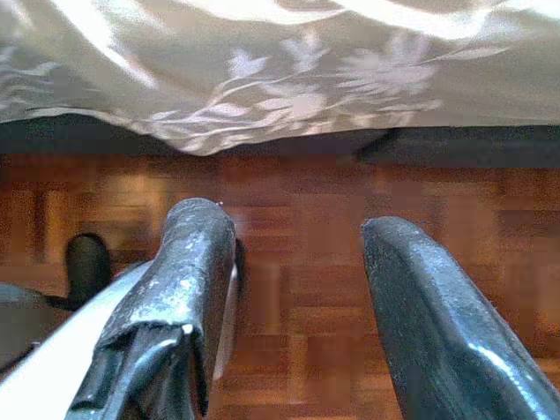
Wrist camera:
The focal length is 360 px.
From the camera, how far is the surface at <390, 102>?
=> 35.8 centimeters.
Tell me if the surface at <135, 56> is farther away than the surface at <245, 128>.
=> No.
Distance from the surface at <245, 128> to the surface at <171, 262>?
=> 33.0 centimeters.
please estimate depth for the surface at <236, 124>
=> 36.8 centimeters.
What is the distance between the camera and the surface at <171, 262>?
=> 6.5 centimeters.
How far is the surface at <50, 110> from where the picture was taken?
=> 36.2 centimeters.
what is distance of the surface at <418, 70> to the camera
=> 30.4 centimeters.
